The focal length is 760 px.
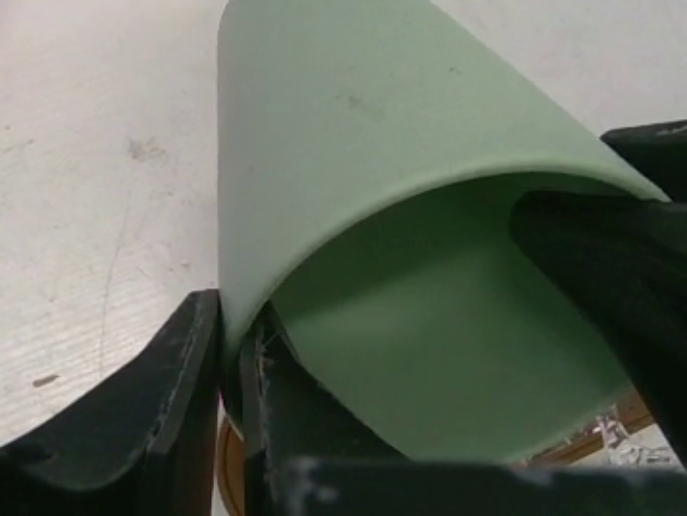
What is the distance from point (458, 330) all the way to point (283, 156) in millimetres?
67

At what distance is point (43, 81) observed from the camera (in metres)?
0.389

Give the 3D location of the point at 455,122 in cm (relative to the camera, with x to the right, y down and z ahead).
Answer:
(1.7, -2.2, 12.2)

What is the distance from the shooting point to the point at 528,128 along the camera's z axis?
0.121 meters

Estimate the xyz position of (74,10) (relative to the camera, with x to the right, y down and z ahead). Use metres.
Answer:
(-0.149, -0.137, 0.401)

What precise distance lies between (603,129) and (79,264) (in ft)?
1.030

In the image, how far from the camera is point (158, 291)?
384 millimetres

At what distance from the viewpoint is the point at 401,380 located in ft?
0.575

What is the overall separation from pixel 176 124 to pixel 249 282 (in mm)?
302

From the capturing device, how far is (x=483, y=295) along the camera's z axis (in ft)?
0.592

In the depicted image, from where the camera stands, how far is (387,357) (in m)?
0.178

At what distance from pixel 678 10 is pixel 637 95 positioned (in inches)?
2.79

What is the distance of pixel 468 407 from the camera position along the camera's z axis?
0.170 m

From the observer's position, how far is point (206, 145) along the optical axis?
0.406m

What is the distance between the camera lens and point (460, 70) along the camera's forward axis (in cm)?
13.8

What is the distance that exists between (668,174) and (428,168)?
0.051 meters

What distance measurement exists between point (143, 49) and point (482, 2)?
0.680 ft

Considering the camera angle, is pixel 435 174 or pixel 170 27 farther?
pixel 170 27

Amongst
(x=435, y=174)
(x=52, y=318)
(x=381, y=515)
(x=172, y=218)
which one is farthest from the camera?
(x=172, y=218)

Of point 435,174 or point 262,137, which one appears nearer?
point 435,174

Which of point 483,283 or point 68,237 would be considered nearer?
point 483,283

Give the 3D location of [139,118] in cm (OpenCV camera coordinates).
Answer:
(-11.1, -7.6, 39.9)

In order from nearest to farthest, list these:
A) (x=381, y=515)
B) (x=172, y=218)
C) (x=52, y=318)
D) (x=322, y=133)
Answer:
(x=381, y=515)
(x=322, y=133)
(x=52, y=318)
(x=172, y=218)
